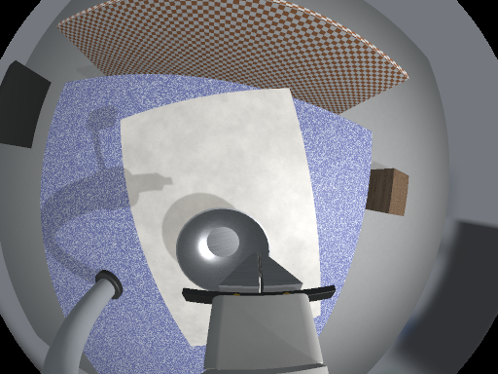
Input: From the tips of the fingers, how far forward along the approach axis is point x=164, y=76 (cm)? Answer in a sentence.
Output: Projected onto the approach axis, the distance from the fingertips to point x=164, y=76 comes to 31.3 centimeters.
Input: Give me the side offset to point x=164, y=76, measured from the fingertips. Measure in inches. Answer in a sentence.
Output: The off-center distance of point x=164, y=76 from the gripper centerline is 8.6 inches to the left.
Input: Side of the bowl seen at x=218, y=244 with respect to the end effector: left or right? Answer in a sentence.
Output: To center on the bowl seen at x=218, y=244, the arm must translate left.
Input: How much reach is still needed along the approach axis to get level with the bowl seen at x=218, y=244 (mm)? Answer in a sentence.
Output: The forward distance from the fingertips along the tool axis to the bowl seen at x=218, y=244 is 168 millimeters.
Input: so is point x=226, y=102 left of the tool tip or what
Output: Yes
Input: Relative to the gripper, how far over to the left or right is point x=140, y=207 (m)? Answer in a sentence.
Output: Measured sideways from the fingers, the position of point x=140, y=207 is 0.255 meters to the left.
